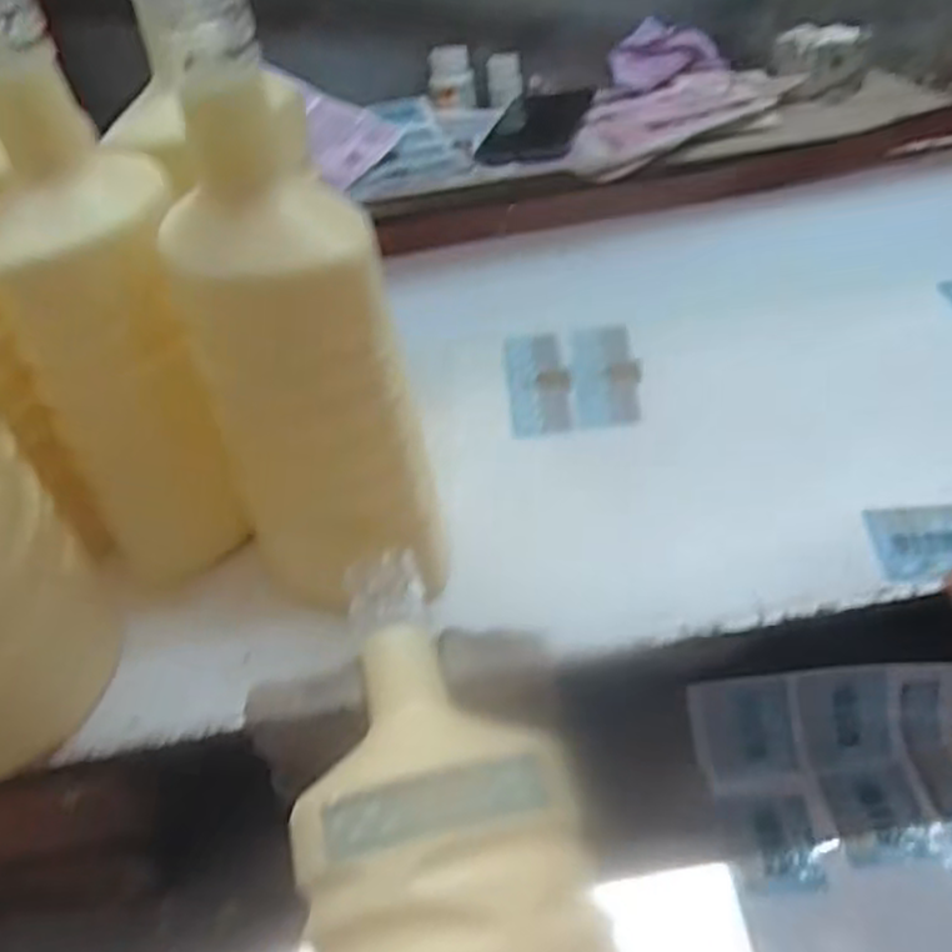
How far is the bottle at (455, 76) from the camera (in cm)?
79.8
